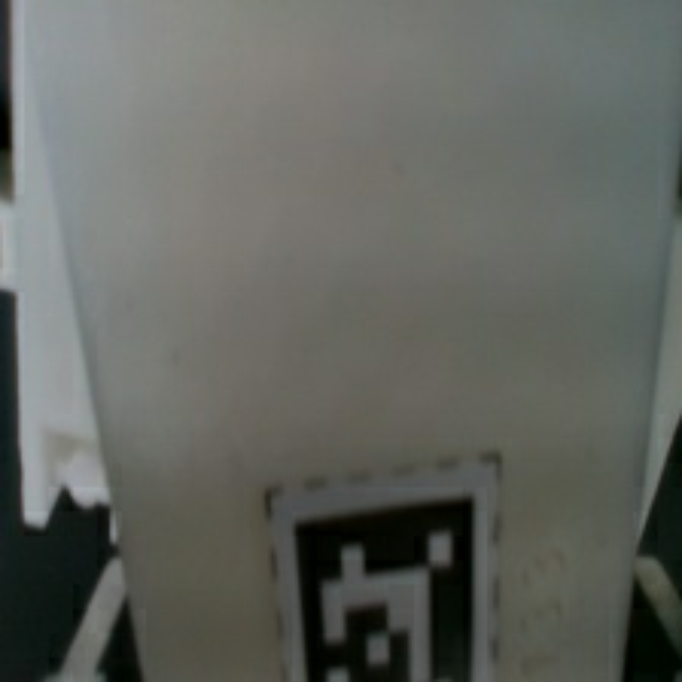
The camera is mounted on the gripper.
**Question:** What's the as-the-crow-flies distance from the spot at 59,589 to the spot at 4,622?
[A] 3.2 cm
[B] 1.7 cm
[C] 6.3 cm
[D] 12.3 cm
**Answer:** [A]

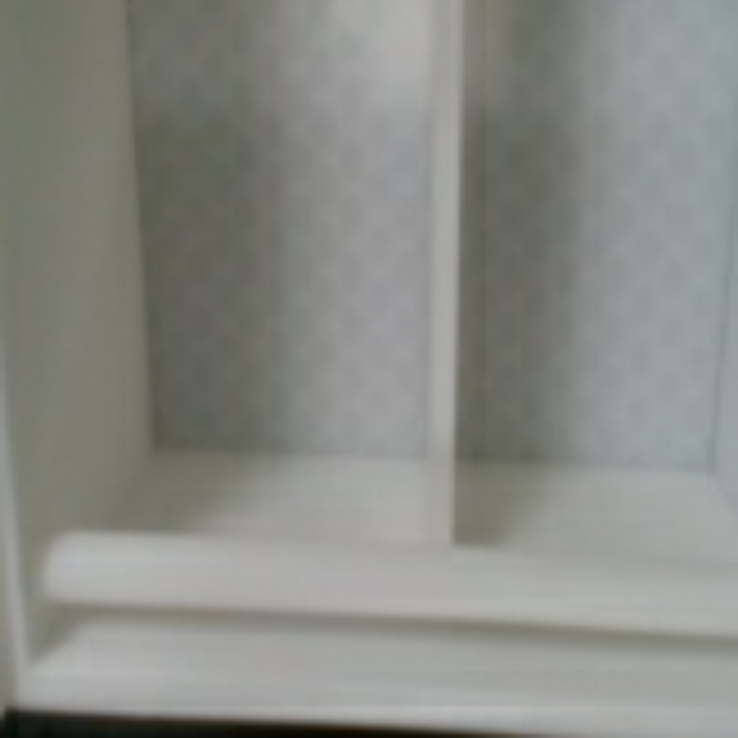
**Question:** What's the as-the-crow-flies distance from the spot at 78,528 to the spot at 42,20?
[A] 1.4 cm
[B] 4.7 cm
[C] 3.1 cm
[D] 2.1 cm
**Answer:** [B]

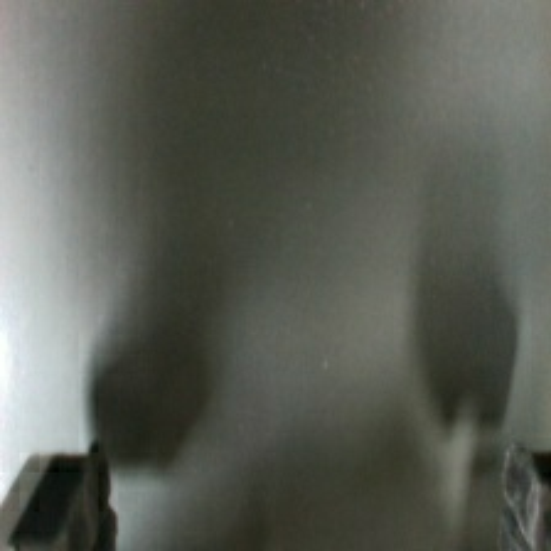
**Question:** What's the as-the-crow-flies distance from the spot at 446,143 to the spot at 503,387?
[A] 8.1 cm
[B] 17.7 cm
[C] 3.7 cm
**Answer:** [C]

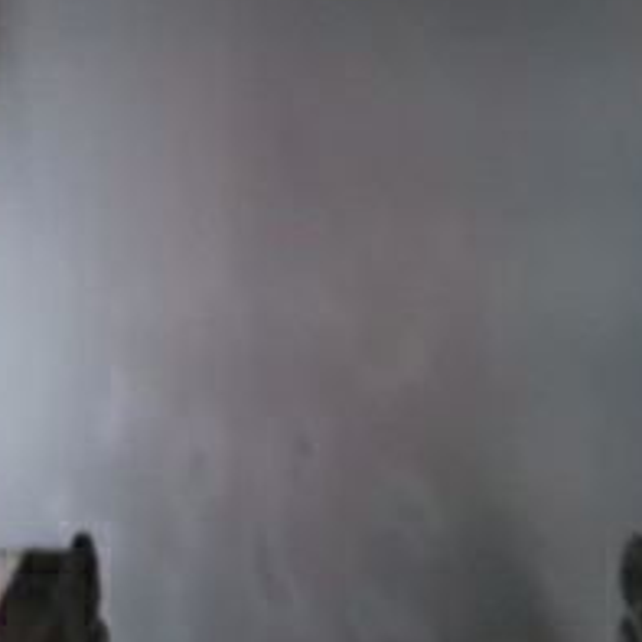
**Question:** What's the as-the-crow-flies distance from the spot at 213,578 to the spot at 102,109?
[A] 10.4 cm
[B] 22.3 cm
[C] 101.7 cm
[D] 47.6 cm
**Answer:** [A]

